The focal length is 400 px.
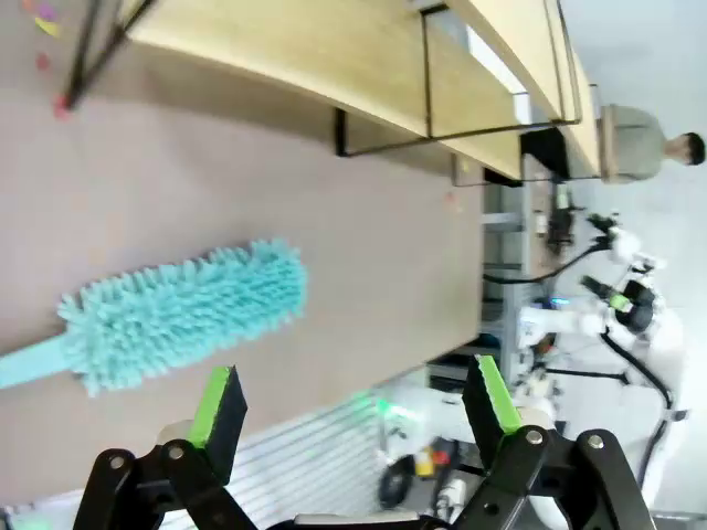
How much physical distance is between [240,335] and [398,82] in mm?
360

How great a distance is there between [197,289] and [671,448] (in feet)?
2.89

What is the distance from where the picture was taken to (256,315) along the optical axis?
473 mm

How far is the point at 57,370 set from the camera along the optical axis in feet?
0.99

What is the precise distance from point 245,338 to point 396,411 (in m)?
0.60

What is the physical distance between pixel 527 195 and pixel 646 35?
1.95m

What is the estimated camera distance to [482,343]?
2.59 meters

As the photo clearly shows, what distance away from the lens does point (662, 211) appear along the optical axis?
263.5 centimetres

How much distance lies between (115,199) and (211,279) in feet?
0.46

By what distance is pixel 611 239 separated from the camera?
172.4cm

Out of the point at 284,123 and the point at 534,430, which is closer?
the point at 534,430

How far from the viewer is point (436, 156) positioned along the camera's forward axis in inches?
33.26

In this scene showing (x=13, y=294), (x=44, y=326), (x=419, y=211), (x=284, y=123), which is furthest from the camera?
(x=419, y=211)

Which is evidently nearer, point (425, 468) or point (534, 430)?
point (534, 430)

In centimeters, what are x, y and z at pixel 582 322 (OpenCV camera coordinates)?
(109.5, 25.0, 169.4)

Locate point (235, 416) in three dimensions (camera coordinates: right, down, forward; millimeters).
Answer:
(-39, 48, 122)

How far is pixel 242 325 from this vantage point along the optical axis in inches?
18.10

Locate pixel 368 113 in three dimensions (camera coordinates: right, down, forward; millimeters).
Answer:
(16, -169, 408)

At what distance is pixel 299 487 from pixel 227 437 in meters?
0.77

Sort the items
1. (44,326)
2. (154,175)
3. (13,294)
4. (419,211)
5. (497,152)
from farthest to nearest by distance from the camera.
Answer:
1. (419,211)
2. (497,152)
3. (154,175)
4. (44,326)
5. (13,294)

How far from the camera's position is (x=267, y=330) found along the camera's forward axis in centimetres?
51.2

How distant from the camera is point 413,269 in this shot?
0.79m

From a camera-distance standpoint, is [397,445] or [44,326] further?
[397,445]
